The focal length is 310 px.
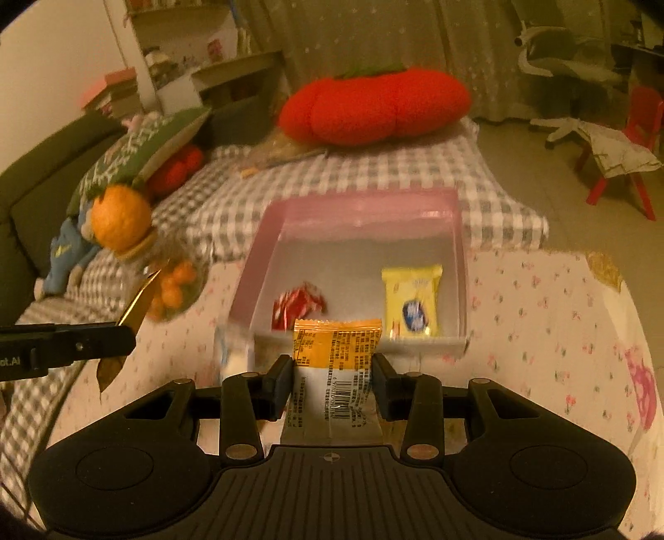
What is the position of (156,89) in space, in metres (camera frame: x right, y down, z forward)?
(-0.886, -0.985, 1.128)

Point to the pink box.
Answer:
(455,233)

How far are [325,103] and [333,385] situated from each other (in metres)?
0.465

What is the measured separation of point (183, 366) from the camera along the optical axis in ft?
1.183

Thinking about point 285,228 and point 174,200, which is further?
point 174,200

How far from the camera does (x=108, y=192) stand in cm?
33.6

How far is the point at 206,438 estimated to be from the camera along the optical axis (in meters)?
0.276

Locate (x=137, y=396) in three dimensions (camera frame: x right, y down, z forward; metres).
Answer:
(-0.265, 0.148, 0.339)

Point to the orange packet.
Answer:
[336,345]

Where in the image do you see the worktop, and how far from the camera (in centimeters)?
(540, 316), 28.0 centimeters

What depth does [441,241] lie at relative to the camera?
0.356 m

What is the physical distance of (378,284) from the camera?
345 mm

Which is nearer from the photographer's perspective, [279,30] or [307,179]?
[307,179]

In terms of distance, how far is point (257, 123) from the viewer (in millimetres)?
833

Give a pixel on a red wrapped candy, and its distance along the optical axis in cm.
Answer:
(299, 303), 33.0 cm

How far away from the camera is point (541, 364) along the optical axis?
242 mm

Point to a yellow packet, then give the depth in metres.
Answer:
(413, 301), 0.298 metres

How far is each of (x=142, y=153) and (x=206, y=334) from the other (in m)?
0.507

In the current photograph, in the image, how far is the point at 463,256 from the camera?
0.964 ft

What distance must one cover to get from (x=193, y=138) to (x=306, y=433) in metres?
0.931

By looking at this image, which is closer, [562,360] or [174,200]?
[562,360]

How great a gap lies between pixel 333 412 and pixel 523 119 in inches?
85.34
